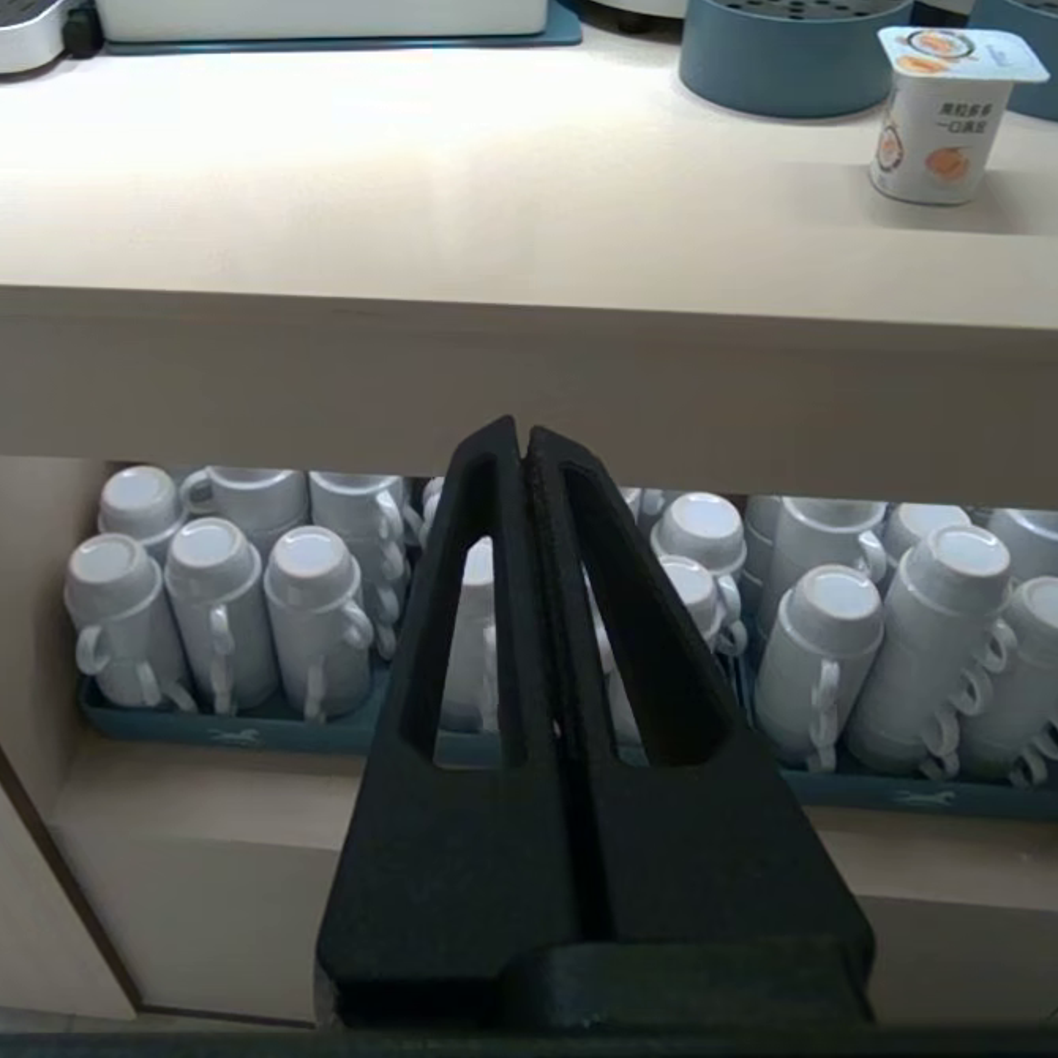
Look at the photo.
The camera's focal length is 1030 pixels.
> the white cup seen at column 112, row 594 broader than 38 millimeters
Yes
